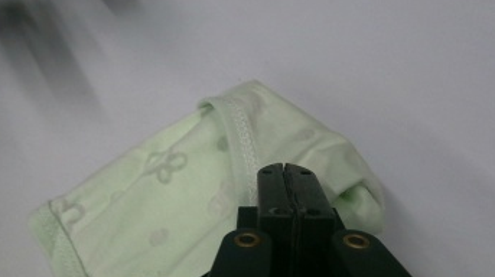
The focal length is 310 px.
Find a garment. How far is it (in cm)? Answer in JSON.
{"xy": [134, 228], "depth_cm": 13.2}
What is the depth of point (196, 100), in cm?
18.7
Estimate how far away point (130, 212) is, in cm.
13.6
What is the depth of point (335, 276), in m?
0.068
